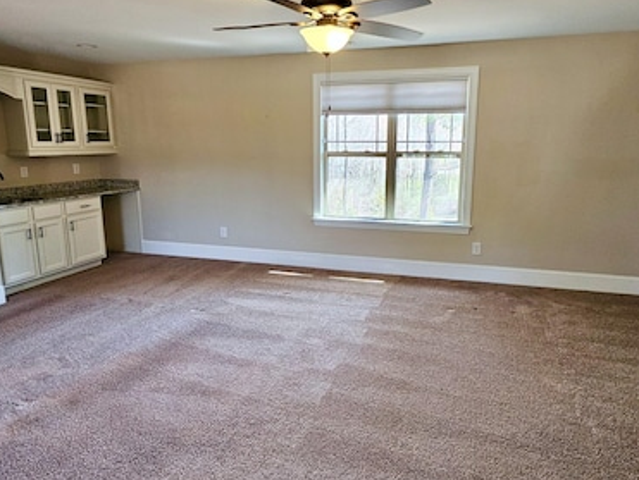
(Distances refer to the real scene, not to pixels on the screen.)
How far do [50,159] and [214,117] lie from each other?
1.91 metres

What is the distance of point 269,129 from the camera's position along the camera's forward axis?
508 cm

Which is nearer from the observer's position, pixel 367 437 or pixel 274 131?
pixel 367 437

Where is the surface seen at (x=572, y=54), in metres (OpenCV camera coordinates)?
(2.30, -1.69, 3.94)

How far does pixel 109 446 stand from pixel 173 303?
1952mm

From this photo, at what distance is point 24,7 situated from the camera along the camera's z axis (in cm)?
321

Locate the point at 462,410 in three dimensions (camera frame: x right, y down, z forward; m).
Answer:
(0.79, 0.93, 2.48)

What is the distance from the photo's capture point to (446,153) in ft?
14.9

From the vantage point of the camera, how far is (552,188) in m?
4.23

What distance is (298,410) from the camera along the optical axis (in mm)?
2500

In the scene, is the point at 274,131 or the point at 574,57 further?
the point at 274,131

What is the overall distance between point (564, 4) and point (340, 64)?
7.42 feet

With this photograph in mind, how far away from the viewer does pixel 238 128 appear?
5208 millimetres

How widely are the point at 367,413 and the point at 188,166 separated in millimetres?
4022

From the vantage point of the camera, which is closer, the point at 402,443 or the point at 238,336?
the point at 402,443

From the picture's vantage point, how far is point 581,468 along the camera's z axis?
6.63 ft

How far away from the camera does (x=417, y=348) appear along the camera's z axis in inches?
126

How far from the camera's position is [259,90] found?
504 cm

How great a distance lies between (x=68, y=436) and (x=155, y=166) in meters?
3.93

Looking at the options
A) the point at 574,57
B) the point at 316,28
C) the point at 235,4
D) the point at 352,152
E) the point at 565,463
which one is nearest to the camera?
the point at 565,463

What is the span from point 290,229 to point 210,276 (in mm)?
1029

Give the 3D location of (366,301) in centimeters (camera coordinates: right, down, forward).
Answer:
(43, 55, 409)

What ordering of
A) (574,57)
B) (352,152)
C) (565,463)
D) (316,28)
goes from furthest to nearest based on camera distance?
(352,152) > (574,57) > (316,28) > (565,463)
